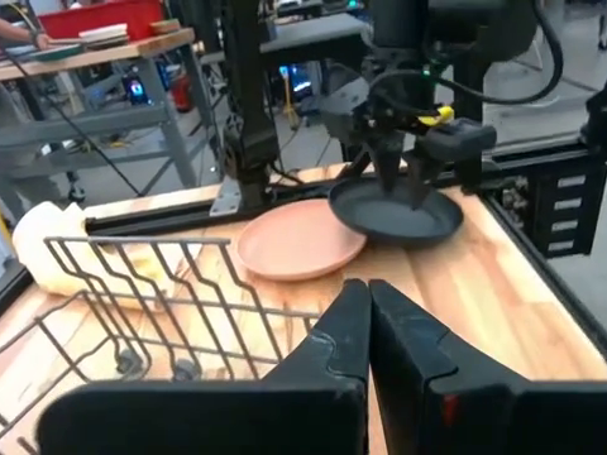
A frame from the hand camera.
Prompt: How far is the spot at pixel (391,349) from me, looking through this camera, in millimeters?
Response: Roughly 82 mm

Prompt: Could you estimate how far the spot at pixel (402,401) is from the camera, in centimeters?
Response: Roughly 7.6 cm

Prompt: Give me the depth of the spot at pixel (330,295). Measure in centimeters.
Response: Roughly 52.5 cm

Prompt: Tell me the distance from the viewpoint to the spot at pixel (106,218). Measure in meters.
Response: Roughly 0.828 m

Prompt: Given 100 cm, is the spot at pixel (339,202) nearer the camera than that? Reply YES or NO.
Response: YES

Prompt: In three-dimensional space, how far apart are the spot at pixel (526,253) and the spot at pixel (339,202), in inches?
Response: Roughly 10.9 in

